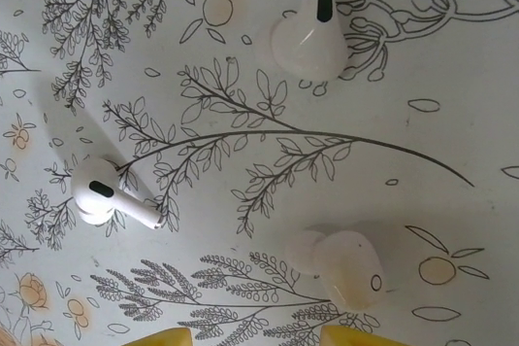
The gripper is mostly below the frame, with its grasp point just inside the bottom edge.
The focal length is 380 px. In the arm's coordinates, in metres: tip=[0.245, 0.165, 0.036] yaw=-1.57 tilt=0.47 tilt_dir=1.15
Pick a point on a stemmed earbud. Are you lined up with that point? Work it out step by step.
Stemmed earbud: pixel (113, 199)
Spot straight below the gripper: (291, 297)
Error right in the image ≈ -0.053 m
Error up in the image ≈ 0.029 m
Image right, in the arm's axes = (cos(yaw), sin(yaw)) = (cos(-1.57), sin(-1.57)) = (0.001, -1.000)
Image up, in the arm's axes = (-sin(yaw), cos(yaw)) = (1.000, 0.001)
Move = error right × image right + error up × image up = -0.053 × (0.001, -1.000) + 0.029 × (1.000, 0.001) = (0.029, 0.053) m
New position = tip + move = (0.245, 0.165) + (0.029, 0.053) = (0.274, 0.218) m
Length of the move = √(0.029² + 0.053²) = 0.060 m
Lined up (within 0.02 m)? 0.060 ≥ 0.02, so no
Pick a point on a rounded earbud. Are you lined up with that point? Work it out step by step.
Rounded earbud: pixel (346, 269)
Spot straight below the gripper: (291, 297)
Error right in the image ≈ 0.017 m
Error up in the image ≈ 0.015 m
Image right, in the arm's axes = (cos(yaw), sin(yaw)) = (cos(-1.57), sin(-1.57)) = (0.001, -1.000)
Image up, in the arm's axes = (-sin(yaw), cos(yaw)) = (1.000, 0.001)
Move = error right × image right + error up × image up = 0.017 × (0.001, -1.000) + 0.015 × (1.000, 0.001) = (0.015, -0.017) m
New position = tip + move = (0.245, 0.165) + (0.015, -0.017) = (0.260, 0.148) m
Length of the move = √(0.015² + (-0.017)²) = 0.023 m
Lined up (within 0.02 m)? 0.023 ≥ 0.02, so no
